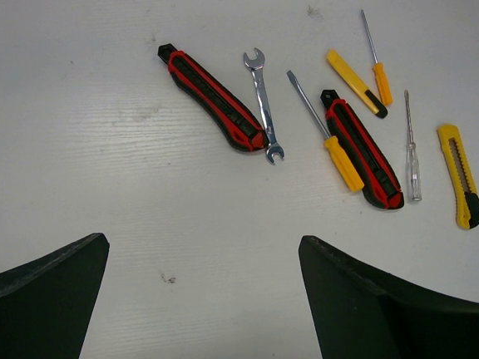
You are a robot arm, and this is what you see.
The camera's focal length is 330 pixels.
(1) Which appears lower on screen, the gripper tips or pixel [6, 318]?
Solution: pixel [6, 318]
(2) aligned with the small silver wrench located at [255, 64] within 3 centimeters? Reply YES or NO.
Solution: NO
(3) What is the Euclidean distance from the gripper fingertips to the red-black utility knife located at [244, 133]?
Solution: approximately 22.8 centimeters
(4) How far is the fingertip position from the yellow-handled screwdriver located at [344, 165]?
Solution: approximately 27.2 centimeters
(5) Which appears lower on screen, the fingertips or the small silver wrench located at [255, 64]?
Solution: the fingertips
